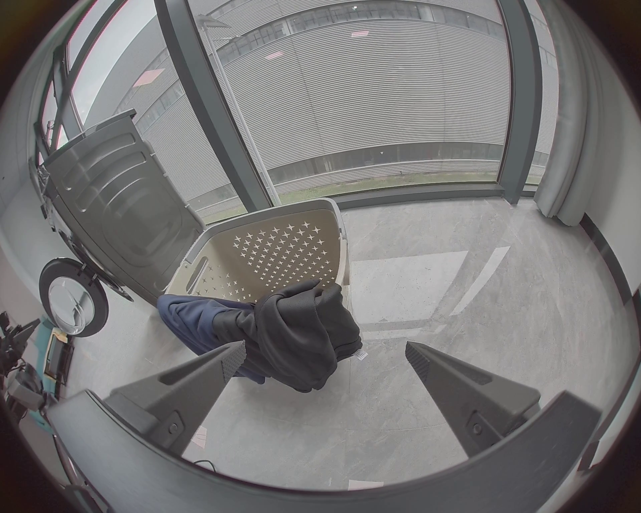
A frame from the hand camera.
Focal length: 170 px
Give me the depth of the point at (407, 306). No need to be exact. Use a full sentence.

The depth at the point at (407, 306) is 51 centimetres.

the point at (201, 326) vs the black garment at (297, 333), which is further away
Use a full sentence.

Between the point at (201, 326) and the black garment at (297, 333), the one lying at greater depth is the point at (201, 326).

Camera distance of the point at (232, 315)? No need to be exact. Use a full sentence.

From where the picture was taken, the point at (232, 315) is about 25 centimetres away.

How far does the point at (228, 301) lie from the point of view of this shot? No need to be exact. Use a full sentence.

Relative to the camera, the point at (228, 301) sits at a depth of 40 centimetres.

what is distance of the point at (384, 193) to the camera
No need to be exact. Use a full sentence.

The range from the camera to the point at (384, 193) is 89 centimetres.

Not the pixel distance, the real one: how far is the point at (201, 326) from the black garment at (297, 333)? No need to be exact. Use a full sentence.

The estimated distance from the black garment at (297, 333) to the point at (201, 326) is 19 centimetres.

distance from camera to the point at (425, 212)? No need to be exact. Use a full sentence.

The camera is separated from the point at (425, 212) by 78 centimetres.

distance camera the point at (164, 253)
No need to be exact. Use a full sentence.

From the look of it, the point at (164, 253) is 50 centimetres from the camera.

